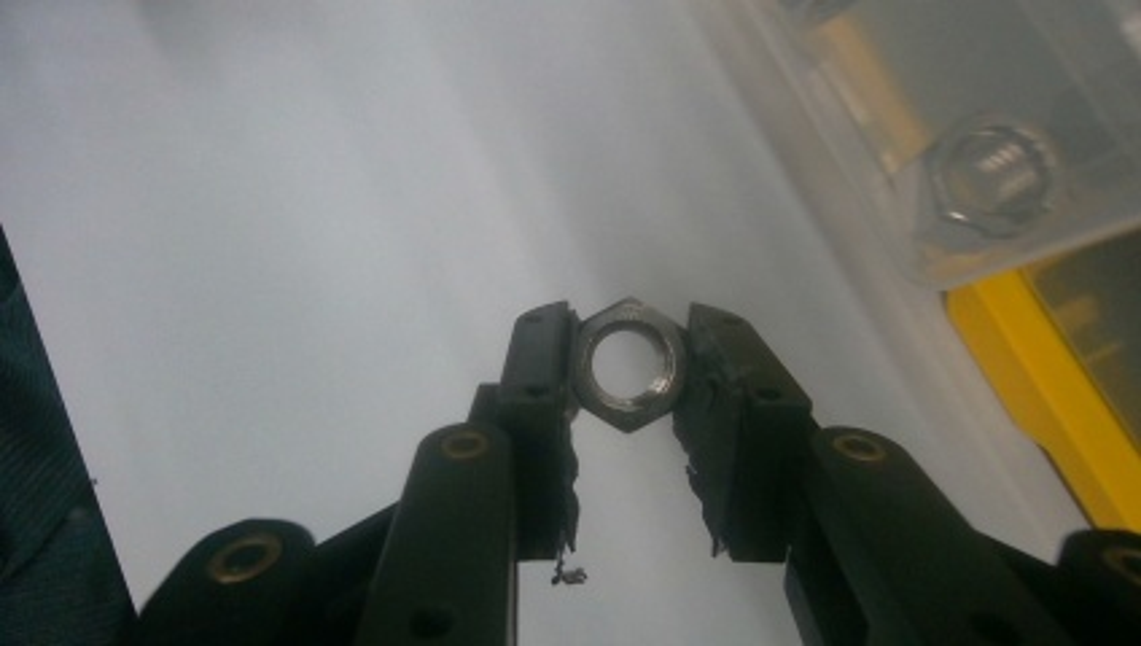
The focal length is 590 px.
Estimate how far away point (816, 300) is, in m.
0.22
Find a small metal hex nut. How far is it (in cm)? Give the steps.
Location: (628, 413)
Endpoints: (579, 335), (678, 394)
Apparent size = sqrt((678 - 579)**2 + (394 - 335)**2) = 115 px
Physical size ~ 1.8 cm
Depth = focal length * physical size / apparent size = 590 * 1.8 / 115 = 9.2 cm
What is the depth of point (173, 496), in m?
0.23
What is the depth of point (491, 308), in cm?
22.9
